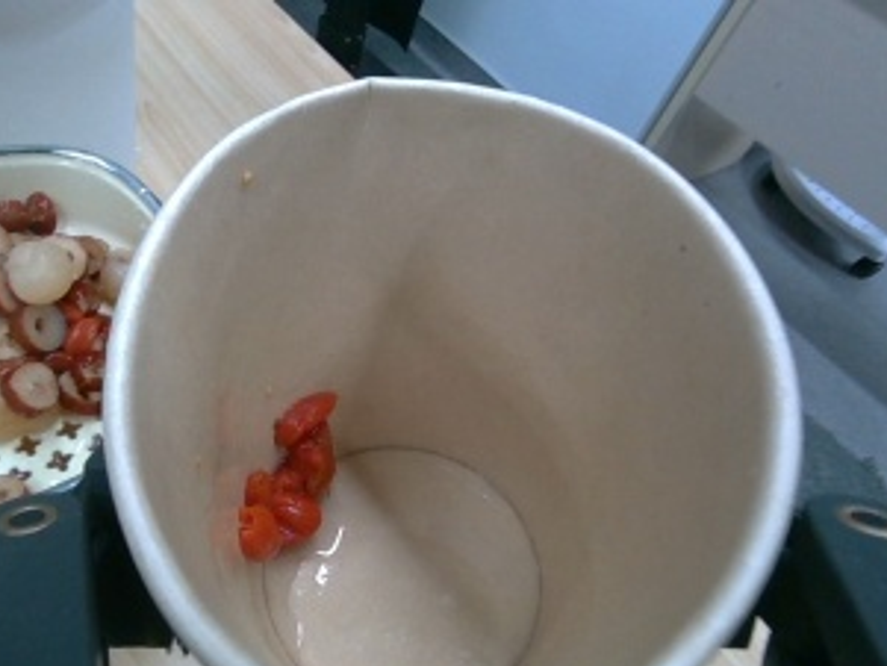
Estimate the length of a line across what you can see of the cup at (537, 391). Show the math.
Actual size ~ 7.6 cm
Endpoints: (107, 391), (797, 391)
Size in pixels = 797 - 107 = 690 px
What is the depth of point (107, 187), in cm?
23.9
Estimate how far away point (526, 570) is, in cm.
15.9
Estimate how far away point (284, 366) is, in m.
0.14
